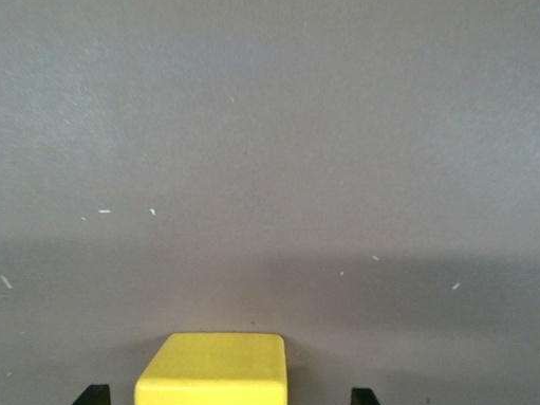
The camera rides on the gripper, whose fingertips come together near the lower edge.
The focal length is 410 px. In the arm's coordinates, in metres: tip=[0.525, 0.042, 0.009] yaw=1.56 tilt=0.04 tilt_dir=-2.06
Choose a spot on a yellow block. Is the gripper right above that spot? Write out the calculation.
Yellow block: pixel (210, 396)
Going straight down, the gripper lands at: (234, 398)
Gap right in the image ≈ -0.005 m
Gap up in the image ≈ 0.016 m
Image right, in the arm's axes = (cos(yaw), sin(yaw)) = (cos(1.56), sin(1.56)) = (0.011, 1.000)
Image up, in the arm's axes = (-sin(yaw), cos(yaw)) = (-1.000, 0.011)
Move = gap right × image right + gap up × image up = -0.005 × (0.011, 1.000) + 0.016 × (-1.000, 0.011) = (-0.016, -0.005) m
Goal = tip + move = (0.525, 0.042) + (-0.016, -0.005) = (0.509, 0.037) m
Distance to move = √((-0.016)² + (-0.005)²) = 0.017 m
Lined up (within 0.02 m)? 0.017 < 0.02, so yes
